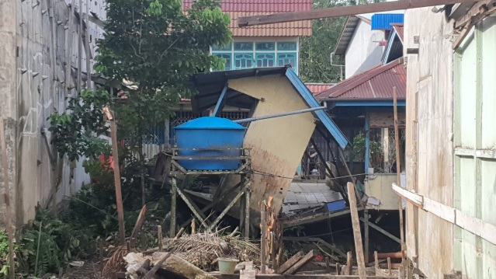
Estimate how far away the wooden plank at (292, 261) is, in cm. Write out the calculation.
Opposite edges: (277, 273), (303, 251)
Physical size ≈ 39.8 cm
Apparent size = √((303 − 277)² + (273 − 251)²) = 34 px
Focal length ≈ 600 px
Depth = focal length × physical size / apparent size = 600 × 39.8 / 34 = 702.4 cm
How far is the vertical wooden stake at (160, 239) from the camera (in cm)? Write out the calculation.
Opposite edges: (159, 224), (160, 250)
Physical size ≈ 38.1 cm
Apparent size = √((160 − 159)² + (250 − 224)²) = 26 px
Depth = focal length × physical size / apparent size = 600 × 38.1 / 26 = 879.2 cm
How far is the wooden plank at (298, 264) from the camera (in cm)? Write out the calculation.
Opposite edges: (286, 274), (315, 250)
Physical size ≈ 43.9 cm
Apparent size = √((315 − 286)² + (274 − 250)²) = 38 px
Depth = focal length × physical size / apparent size = 600 × 43.9 / 38 = 693.2 cm
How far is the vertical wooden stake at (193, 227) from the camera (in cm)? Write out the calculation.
Opposite edges: (193, 218), (193, 234)
Physical size ≈ 27.4 cm
Apparent size = 234 − 218 = 16 px
Depth = focal length × physical size / apparent size = 600 × 27.4 / 16 = 1027.5 cm
